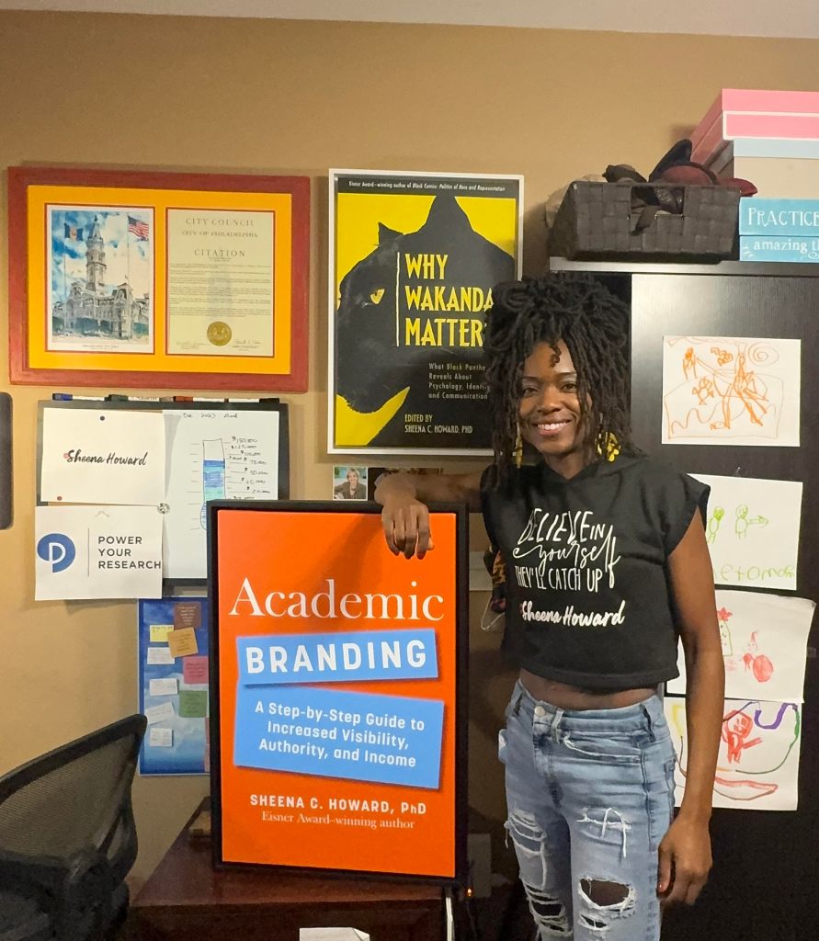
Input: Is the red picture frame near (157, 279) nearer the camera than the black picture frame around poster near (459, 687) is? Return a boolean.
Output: false
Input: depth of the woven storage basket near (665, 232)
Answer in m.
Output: About 1.783 m from the camera.
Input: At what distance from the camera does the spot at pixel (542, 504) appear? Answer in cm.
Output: 168.6 cm from the camera.
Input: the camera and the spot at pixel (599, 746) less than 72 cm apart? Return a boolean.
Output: false
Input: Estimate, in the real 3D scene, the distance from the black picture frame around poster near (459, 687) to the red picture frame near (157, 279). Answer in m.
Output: roughly 1.141 m
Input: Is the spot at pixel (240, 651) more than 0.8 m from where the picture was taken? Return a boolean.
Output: true
